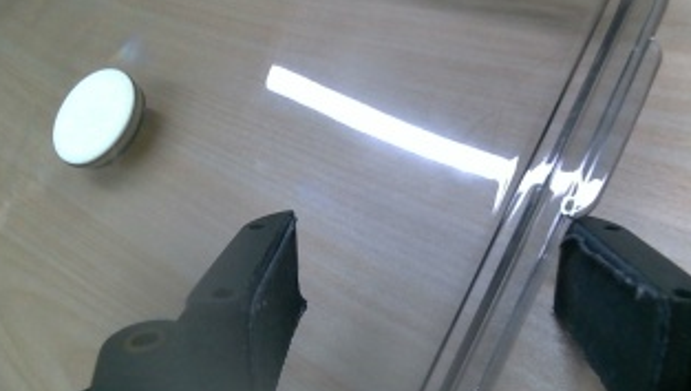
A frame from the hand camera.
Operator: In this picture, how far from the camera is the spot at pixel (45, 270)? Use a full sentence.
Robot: The spot at pixel (45, 270) has a depth from the camera of 16.8cm.
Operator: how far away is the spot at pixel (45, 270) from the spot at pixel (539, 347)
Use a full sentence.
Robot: The distance separating the spot at pixel (539, 347) and the spot at pixel (45, 270) is roughly 15.8cm.
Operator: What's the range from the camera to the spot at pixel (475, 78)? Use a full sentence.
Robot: The camera is separated from the spot at pixel (475, 78) by 13.6cm.
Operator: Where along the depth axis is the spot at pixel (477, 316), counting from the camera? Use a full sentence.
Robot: Judging by eye, the spot at pixel (477, 316) is 10.7cm from the camera.
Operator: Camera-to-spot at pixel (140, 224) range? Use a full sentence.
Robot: From where the picture was taken, the spot at pixel (140, 224) is about 16.0cm away.
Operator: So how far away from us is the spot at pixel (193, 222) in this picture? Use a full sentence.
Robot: The camera sees the spot at pixel (193, 222) at a depth of 15.2cm.
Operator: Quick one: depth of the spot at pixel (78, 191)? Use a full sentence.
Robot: Along the camera's viewing axis, the spot at pixel (78, 191) is 17.8cm out.
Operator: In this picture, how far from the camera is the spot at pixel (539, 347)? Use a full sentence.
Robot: The camera sees the spot at pixel (539, 347) at a depth of 10.0cm.
